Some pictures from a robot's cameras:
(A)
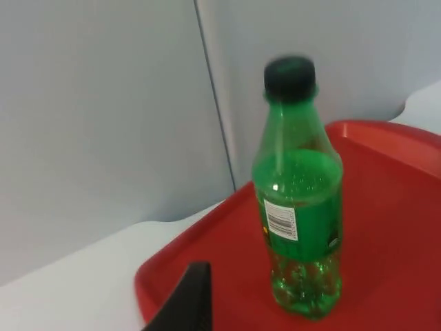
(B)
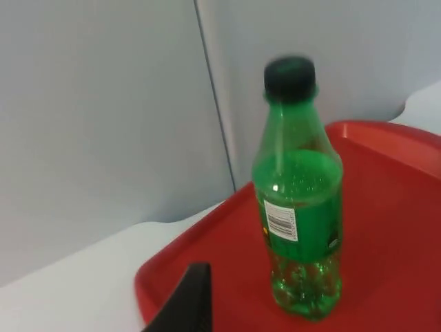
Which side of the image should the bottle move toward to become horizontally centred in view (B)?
left
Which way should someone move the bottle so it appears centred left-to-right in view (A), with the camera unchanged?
left
